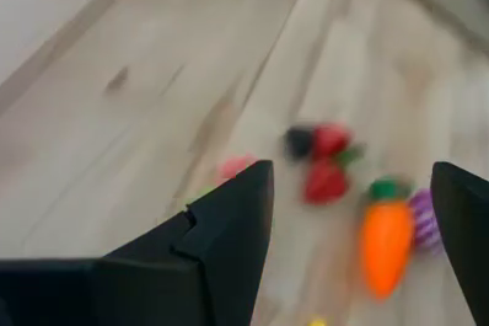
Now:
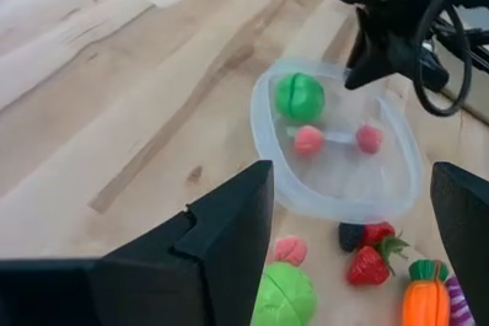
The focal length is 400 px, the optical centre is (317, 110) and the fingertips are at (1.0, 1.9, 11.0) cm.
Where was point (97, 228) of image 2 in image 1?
out of view
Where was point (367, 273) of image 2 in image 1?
[325, 190]
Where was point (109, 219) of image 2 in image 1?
[1, 131]
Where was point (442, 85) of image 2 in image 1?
out of view
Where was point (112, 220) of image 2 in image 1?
[5, 133]
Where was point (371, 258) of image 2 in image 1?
[329, 173]
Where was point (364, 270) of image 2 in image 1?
[321, 186]
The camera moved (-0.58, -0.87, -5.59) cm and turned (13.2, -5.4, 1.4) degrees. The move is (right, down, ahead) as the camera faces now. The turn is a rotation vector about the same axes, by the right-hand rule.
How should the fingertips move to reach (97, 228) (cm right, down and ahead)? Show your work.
In image 1: out of view, so can't triangulate
Estimated depth ~ 27.0 cm
Right of the camera ~ -15.0 cm
Down from the camera ~ 8.1 cm
From the fingertips = (right, down, depth) - fingertips = (-15.0, 8.1, 27.0) - (1.0, 1.9, 11.0) = (-16.0, 6.2, 16.0) cm
Would the fingertips close on that exact spot? no
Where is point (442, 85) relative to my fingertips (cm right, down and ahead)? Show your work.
In image 1: out of view, so can't triangulate
Estimated depth ~ 35.3 cm
Right of the camera = (x - centre x) * depth / focal length = (442 - 317) * 35.3 / 400 = 11.0 cm
Down from the camera = (y - centre y) * depth / focal length = (85 - 110) * 35.3 / 400 = -2.2 cm
From the fingertips = (right, down, depth) - fingertips = (11.0, -2.2, 35.3) - (1.0, 1.9, 11.0) = (10.0, -4.1, 24.3) cm
Would the fingertips close on that exact spot? no
